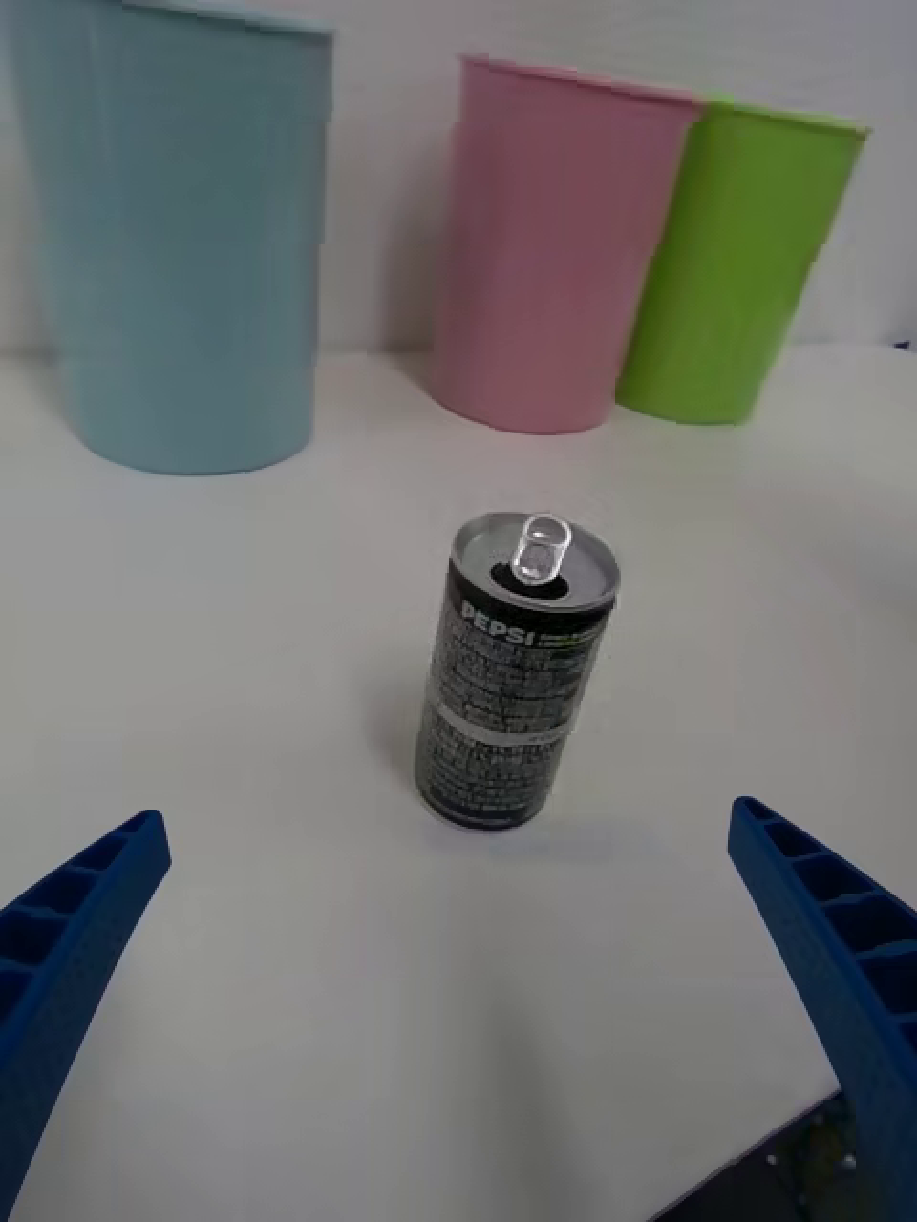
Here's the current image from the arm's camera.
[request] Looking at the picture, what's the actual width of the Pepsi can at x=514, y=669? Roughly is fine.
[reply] 5 centimeters.
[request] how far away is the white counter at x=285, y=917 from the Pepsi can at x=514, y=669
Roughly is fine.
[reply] 10 centimeters.
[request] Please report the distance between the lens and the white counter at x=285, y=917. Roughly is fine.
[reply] 23 centimeters.
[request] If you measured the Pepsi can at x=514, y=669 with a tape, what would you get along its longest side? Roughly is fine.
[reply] 11 centimeters.
